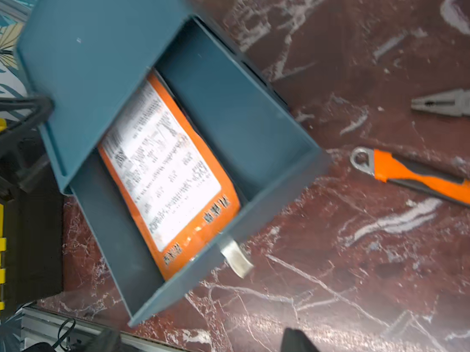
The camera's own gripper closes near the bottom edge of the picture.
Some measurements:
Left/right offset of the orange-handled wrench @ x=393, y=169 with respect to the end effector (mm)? 201 millimeters right
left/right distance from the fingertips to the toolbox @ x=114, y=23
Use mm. 75 millimeters left
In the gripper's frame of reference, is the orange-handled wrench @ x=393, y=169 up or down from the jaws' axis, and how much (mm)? 36 millimeters down
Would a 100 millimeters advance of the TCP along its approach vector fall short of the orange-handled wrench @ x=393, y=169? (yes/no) Yes
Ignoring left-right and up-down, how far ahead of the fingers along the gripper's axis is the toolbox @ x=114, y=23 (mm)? About 211 millimeters
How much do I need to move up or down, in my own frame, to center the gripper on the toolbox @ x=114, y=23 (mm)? 91 millimeters up
